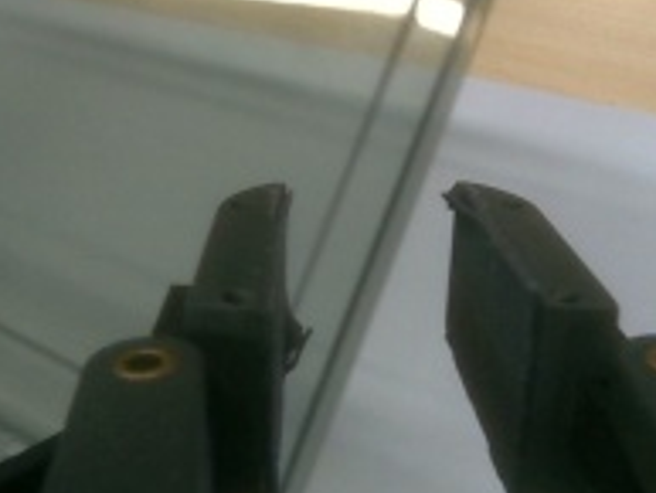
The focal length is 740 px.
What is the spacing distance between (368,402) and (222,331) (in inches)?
4.19

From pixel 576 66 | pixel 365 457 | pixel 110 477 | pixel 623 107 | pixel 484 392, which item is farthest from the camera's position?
pixel 576 66

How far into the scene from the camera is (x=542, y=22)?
0.765 feet

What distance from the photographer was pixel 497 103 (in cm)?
19.9

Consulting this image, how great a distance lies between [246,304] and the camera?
2.92 inches

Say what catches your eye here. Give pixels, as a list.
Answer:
- clear lid (96,76)

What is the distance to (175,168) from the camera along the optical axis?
208 mm

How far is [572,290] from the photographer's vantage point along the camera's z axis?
0.073 m

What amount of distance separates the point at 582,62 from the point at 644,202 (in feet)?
0.201

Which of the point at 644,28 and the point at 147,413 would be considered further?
the point at 644,28

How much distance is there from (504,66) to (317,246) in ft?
0.290

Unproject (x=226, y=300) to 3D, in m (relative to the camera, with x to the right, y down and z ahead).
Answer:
(-0.010, 0.005, 0.074)

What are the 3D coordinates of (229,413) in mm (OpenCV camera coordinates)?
(-10, 16, 74)

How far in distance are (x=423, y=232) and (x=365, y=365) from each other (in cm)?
3.7

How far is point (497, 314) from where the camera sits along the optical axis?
80 mm

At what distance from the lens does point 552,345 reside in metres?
0.071

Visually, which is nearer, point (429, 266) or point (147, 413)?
point (147, 413)

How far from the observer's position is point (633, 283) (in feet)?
0.569
